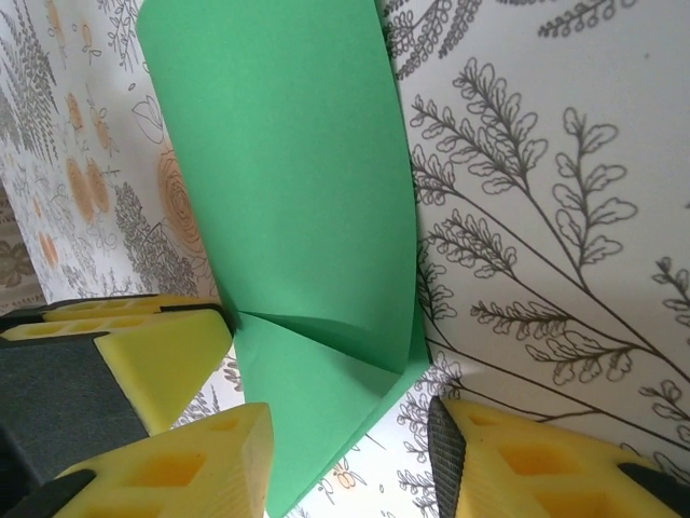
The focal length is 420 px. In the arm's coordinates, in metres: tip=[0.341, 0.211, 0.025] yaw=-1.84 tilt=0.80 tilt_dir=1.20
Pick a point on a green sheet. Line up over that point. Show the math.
Green sheet: pixel (276, 91)
Where the gripper would land: (383, 397)
Offset right in the picture: about -0.033 m
Offset up in the picture: about 0.069 m
Picture right, in the arm's axes = (cos(yaw), sin(yaw)) = (cos(-1.84), sin(-1.84)) = (-0.266, -0.964)
Picture up, in the arm's axes = (-sin(yaw), cos(yaw)) = (0.964, -0.266)
Move = offset right * picture right + offset up * picture up = -0.033 * (-0.266, -0.964) + 0.069 * (0.964, -0.266) = (0.075, 0.013) m
Goal = tip + move = (0.341, 0.211) + (0.075, 0.013) = (0.416, 0.224) m
Length of the move = sqrt(0.075^2 + 0.013^2) = 0.076 m
Lined up before the move (within 0.02 m)? 0.076 >= 0.02, so no
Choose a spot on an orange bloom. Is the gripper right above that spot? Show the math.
Orange bloom: pixel (170, 186)
Where the gripper would land: (383, 397)
Offset right in the picture: about -0.109 m
Offset up in the picture: about 0.036 m
Picture right, in the arm's axes = (cos(yaw), sin(yaw)) = (cos(-1.84), sin(-1.84)) = (-0.266, -0.964)
Picture up, in the arm's axes = (-sin(yaw), cos(yaw)) = (0.964, -0.266)
Move = offset right * picture right + offset up * picture up = -0.109 * (-0.266, -0.964) + 0.036 * (0.964, -0.266) = (0.064, 0.096) m
Goal = tip + move = (0.341, 0.211) + (0.064, 0.096) = (0.405, 0.307) m
Length of the move = sqrt(0.064^2 + 0.096^2) = 0.115 m
Lined up (within 0.02 m)? 0.115 >= 0.02, so no
